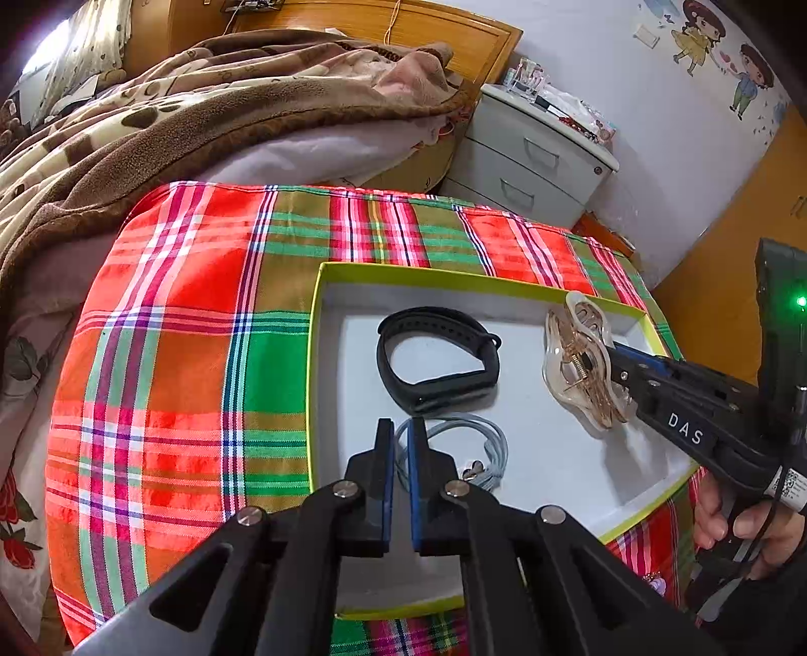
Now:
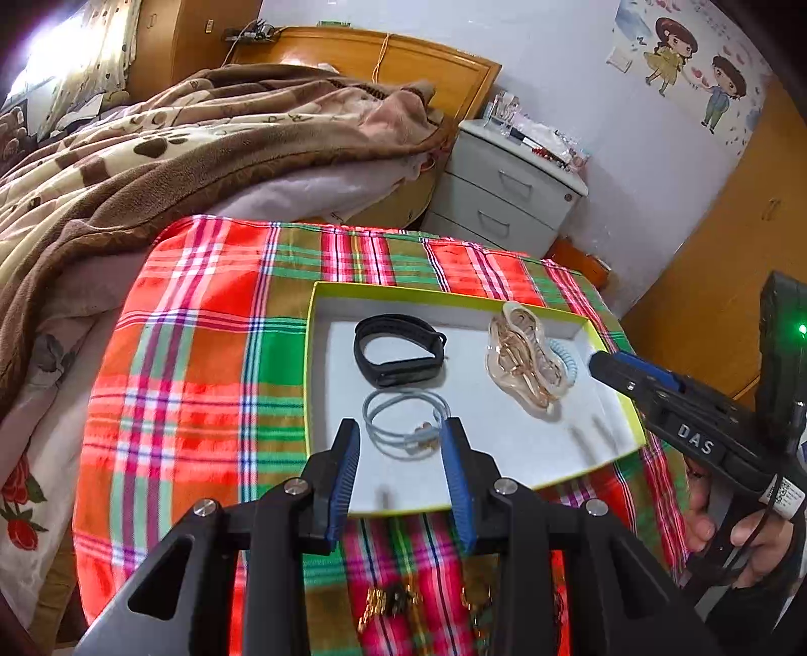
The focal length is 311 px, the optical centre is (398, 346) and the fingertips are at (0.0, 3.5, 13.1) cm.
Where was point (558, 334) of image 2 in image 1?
[613, 330]
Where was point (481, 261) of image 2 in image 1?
[525, 236]
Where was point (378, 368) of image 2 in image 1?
[412, 388]
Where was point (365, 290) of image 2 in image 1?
[389, 272]
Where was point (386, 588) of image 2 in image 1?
out of view
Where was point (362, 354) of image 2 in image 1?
[389, 364]
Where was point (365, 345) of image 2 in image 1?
[392, 350]
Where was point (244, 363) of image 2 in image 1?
[225, 381]
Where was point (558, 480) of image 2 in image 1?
[619, 527]
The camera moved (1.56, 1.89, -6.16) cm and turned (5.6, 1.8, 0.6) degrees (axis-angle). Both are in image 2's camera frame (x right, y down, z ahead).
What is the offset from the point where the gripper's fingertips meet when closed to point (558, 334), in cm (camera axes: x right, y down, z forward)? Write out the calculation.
Match in image 1: (613, 330)
Lens distortion: too large to triangulate
Depth ≈ 29.7 cm
Right of the camera ≈ 16.8 cm
Down from the camera ≈ -1.3 cm
From the fingertips = (right, down, depth) − fingertips = (16.8, -1.3, 29.7) − (0.0, 3.5, 13.1) = (16.8, -4.8, 16.6) cm
Is that point where the fingertips would close? no
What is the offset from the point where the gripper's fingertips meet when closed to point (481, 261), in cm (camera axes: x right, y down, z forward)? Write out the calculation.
Match in image 1: (525, 236)
Lens distortion: too large to triangulate
Depth ≈ 33.4 cm
Right of the camera ≈ 9.3 cm
Down from the camera ≈ -9.7 cm
From the fingertips = (right, down, depth) − fingertips = (9.3, -9.7, 33.4) − (0.0, 3.5, 13.1) = (9.3, -13.2, 20.3) cm
Is that point where the fingertips would close? no
